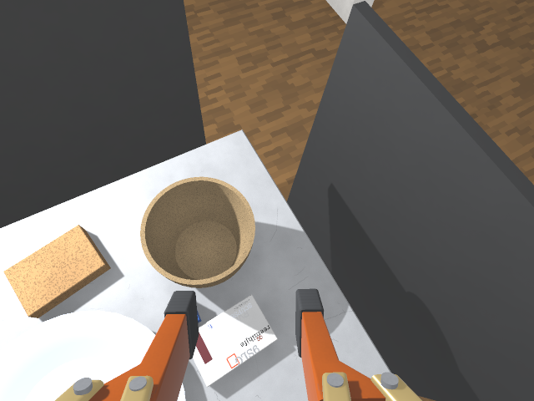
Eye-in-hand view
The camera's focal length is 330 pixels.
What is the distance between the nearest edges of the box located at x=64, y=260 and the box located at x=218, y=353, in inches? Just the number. 5.3
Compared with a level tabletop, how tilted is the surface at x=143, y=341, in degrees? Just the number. 25
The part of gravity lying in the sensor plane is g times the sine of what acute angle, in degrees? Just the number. 24
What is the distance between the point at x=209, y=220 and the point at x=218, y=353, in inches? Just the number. 6.8
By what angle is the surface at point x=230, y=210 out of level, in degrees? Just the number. 79
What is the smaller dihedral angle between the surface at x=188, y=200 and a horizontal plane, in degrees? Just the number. 81
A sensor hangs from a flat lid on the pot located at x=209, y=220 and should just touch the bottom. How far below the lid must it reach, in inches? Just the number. 3.7
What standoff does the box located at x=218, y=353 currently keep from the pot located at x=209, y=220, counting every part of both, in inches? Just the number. 1.3
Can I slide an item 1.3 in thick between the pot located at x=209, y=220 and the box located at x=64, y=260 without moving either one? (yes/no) yes
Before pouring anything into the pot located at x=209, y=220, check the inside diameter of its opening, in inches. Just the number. 4.6
